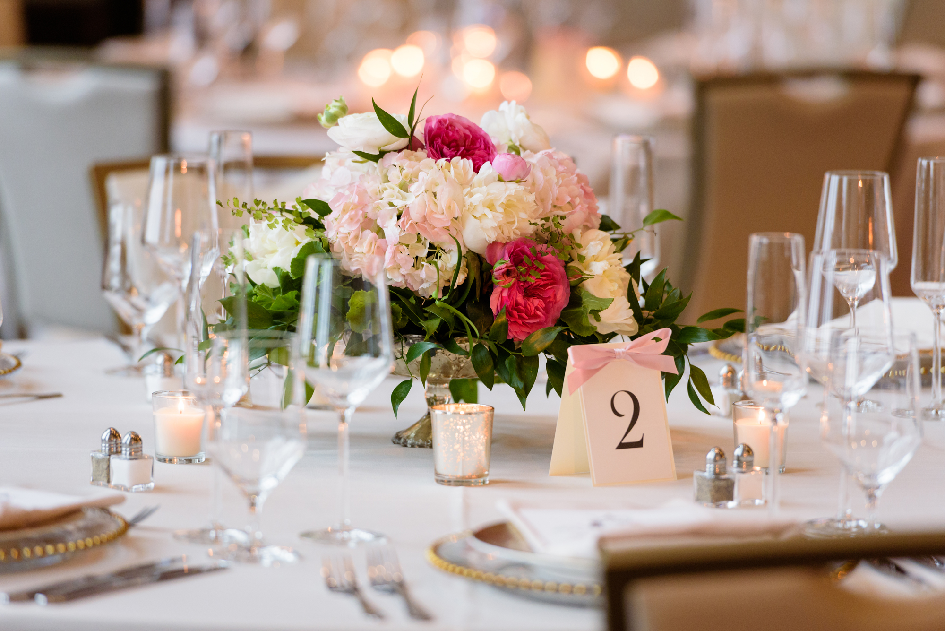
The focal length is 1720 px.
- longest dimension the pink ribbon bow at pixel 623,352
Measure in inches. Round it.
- 3 inches
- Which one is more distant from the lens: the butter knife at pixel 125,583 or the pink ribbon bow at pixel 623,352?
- The pink ribbon bow
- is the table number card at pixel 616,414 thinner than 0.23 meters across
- Yes
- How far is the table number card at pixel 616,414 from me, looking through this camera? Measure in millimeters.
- 1566 millimeters
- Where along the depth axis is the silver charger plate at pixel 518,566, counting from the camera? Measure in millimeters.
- 1259 millimeters
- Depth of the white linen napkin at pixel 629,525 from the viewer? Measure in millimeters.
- 1261 millimeters
